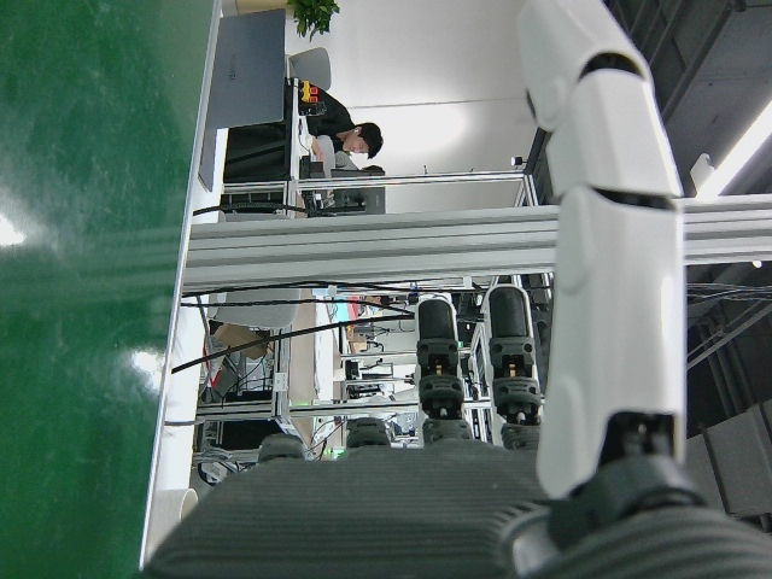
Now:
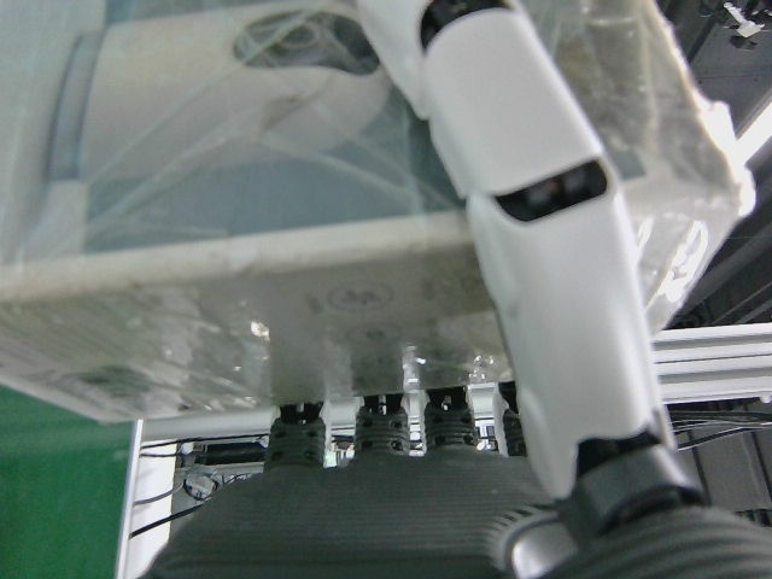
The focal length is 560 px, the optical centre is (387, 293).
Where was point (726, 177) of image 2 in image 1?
out of view
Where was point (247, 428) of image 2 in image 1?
[277, 276]
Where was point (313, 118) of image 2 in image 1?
out of view
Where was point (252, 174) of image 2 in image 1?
out of view
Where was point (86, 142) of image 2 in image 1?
out of view
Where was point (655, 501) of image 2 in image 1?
on the gripper
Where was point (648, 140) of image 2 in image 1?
out of view
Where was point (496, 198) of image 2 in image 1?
moved
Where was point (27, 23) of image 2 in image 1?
out of view
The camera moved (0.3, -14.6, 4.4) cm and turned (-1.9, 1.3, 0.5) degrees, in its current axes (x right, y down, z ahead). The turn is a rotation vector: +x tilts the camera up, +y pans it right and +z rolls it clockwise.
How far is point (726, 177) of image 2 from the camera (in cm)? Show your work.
Match in image 1: out of view, so can't triangulate
Depth by eye ≈ 9.0 cm
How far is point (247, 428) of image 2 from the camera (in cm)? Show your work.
Match in image 1: (277, 276)
Lens distortion: small
Without the rotation = (277, 276) rotated by (1.9, -1.3, -0.5) degrees = (263, 258)
Parallax in y = 258 − 428 = -170 px
Pixels from centre = 258 − 293 = -35 px
Depth = (focal length × move down − pixels from centre × move ahead) / parallax = (560 × (-14.6) − (-35) × 4.4) / (-170) = (-8176 − (-154)) / (-170) = -8022 / (-170) = 47.2 cm
